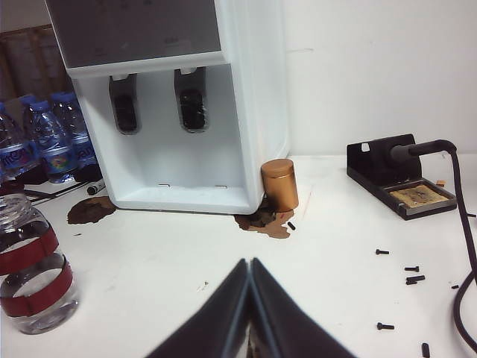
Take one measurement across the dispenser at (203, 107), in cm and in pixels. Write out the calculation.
Real size ≈ 33.1 cm
Edge pixels: (81, 107), (287, 107)
Size in pixels = 287 − 81 = 206 px
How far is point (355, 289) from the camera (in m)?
0.335
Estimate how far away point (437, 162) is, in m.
0.571
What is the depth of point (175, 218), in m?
0.506
